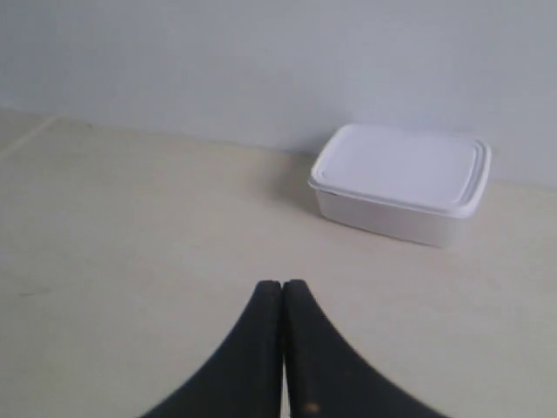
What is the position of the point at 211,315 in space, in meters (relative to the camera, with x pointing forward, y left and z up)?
(0.476, 0.072, -0.136)

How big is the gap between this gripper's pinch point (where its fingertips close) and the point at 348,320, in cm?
34.5

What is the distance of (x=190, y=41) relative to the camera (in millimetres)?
600

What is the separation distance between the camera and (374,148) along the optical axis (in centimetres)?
54.3

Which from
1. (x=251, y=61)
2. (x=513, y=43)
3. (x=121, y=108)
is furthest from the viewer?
(x=121, y=108)

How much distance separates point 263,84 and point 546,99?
34.1 centimetres

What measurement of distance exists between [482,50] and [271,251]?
322 millimetres

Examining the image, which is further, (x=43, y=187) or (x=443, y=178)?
(x=43, y=187)

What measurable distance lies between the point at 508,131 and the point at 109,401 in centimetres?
51.4

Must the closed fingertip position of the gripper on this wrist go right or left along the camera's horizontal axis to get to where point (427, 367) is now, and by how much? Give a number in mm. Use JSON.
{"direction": "right", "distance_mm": 135}

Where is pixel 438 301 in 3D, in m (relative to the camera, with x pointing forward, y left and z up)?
(0.441, -0.164, -0.112)

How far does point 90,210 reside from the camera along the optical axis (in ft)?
2.185

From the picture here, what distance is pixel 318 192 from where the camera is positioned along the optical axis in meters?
0.515

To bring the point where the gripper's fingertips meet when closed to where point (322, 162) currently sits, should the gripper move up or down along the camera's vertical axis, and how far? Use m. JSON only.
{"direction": "up", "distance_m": 0.071}

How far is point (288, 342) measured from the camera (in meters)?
0.094

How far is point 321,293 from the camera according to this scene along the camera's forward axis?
47.4 cm

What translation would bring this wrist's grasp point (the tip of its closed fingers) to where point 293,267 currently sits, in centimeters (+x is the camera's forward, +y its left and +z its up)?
(38.7, -1.8, -5.6)

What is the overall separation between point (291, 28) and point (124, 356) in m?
0.417

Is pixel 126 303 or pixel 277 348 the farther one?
pixel 126 303

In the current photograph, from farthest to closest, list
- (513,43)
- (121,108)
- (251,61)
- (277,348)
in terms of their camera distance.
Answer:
(121,108), (251,61), (513,43), (277,348)

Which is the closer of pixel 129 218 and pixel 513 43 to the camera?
pixel 513 43

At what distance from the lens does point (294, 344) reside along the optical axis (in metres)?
0.085

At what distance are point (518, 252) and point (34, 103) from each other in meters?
0.920

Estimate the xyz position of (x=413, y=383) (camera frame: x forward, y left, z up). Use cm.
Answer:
(38.5, -12.1, -17.0)

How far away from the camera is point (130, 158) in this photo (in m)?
0.761

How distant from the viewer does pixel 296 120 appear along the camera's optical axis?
0.627 m

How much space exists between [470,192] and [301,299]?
0.407 meters
